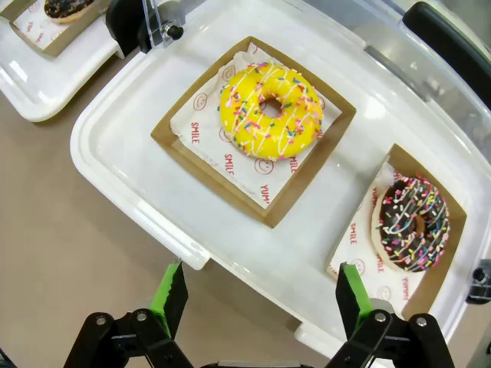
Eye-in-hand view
1. To narrow the gap between the chocolate donut near (410, 218) and the yellow sprinkled donut near (265, 137) by nudging only the yellow sprinkled donut near (265, 137), which side of the yellow sprinkled donut near (265, 137) do you touch, right or left, in the camera's view? Format: JSON
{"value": "left"}
2. To shift the view from the yellow sprinkled donut near (265, 137) toward the chocolate donut near (410, 218), should the camera pan left or right? Format: JSON
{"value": "right"}
3. If pixels are streamed from the bottom row upward, does the chocolate donut near (410, 218) arrive before the yellow sprinkled donut near (265, 137)? Format: JSON
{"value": "yes"}
